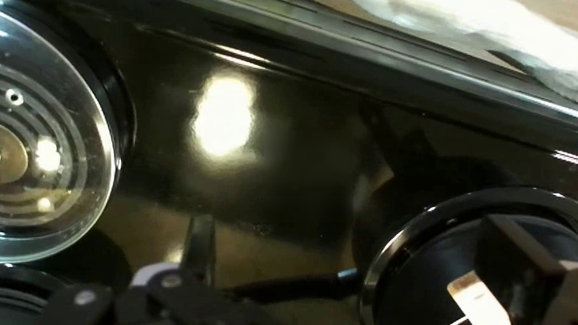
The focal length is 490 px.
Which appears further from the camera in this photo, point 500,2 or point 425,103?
point 500,2

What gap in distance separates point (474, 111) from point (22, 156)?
34.6 cm

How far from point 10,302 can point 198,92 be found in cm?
26.0

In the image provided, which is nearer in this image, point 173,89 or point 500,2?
point 173,89

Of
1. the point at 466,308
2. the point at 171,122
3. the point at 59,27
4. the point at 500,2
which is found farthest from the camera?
the point at 500,2

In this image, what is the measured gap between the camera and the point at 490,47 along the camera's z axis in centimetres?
44.0

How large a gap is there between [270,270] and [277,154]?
119 millimetres

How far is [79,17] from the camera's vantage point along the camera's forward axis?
334mm

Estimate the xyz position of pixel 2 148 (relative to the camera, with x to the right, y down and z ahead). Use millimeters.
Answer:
(-220, -11, 360)

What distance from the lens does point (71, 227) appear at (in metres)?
0.39

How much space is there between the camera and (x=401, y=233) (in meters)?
0.42

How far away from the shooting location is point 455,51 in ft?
1.49

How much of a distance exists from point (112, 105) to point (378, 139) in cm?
20.4

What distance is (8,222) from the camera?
0.39 m

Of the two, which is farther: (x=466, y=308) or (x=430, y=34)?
(x=430, y=34)

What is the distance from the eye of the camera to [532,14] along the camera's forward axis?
0.42 m

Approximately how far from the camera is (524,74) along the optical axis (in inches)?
17.96

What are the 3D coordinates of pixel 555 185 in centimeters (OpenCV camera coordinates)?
(21.9, 1.9, 41.5)

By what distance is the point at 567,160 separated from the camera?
0.40 m

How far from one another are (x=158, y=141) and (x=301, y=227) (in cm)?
14.2

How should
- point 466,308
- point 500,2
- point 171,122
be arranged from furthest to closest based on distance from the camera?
point 500,2 > point 171,122 > point 466,308

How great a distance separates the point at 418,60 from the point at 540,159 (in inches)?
4.94

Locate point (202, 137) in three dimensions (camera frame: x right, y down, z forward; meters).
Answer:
(-0.068, -0.020, 0.378)
